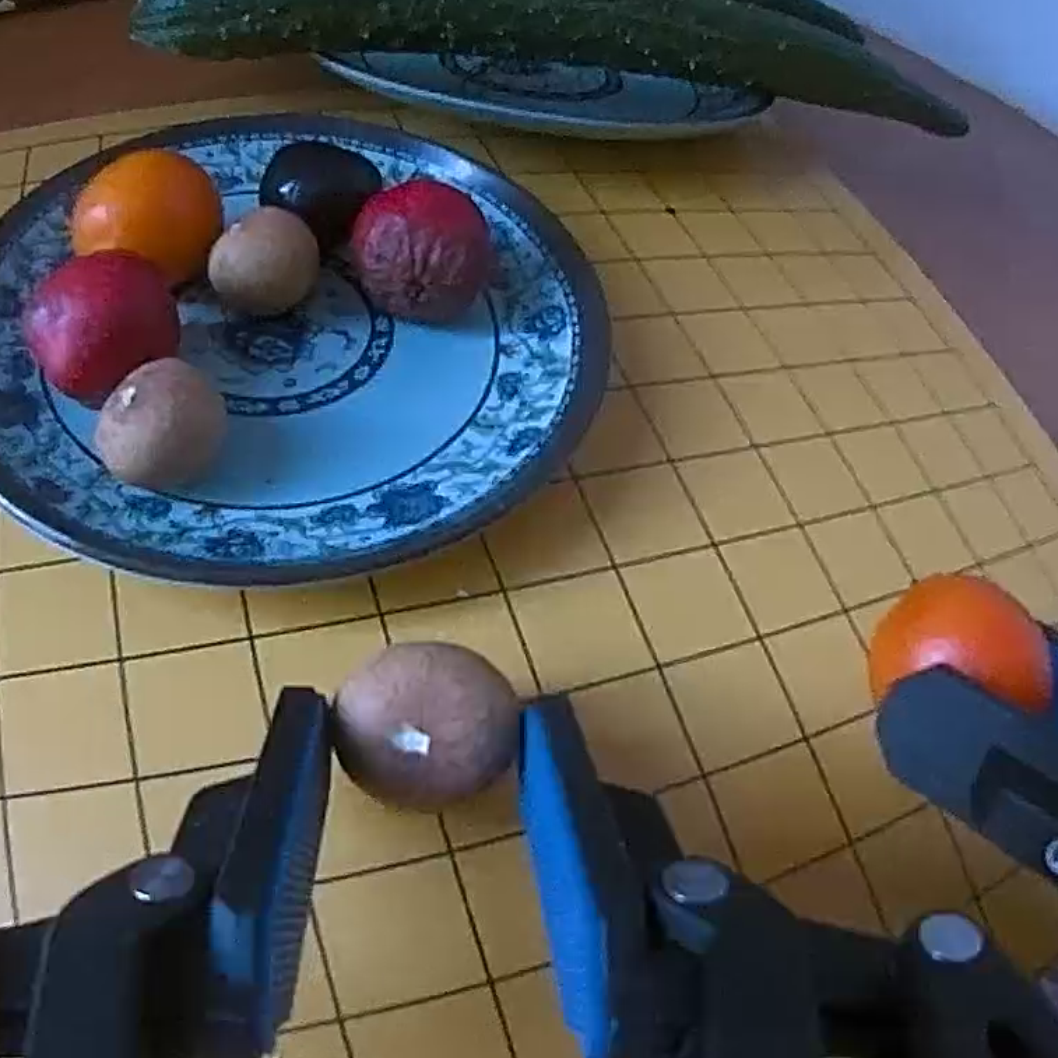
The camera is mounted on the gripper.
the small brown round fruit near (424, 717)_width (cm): 2.6
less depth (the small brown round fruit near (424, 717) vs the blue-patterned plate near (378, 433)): small brown round fruit
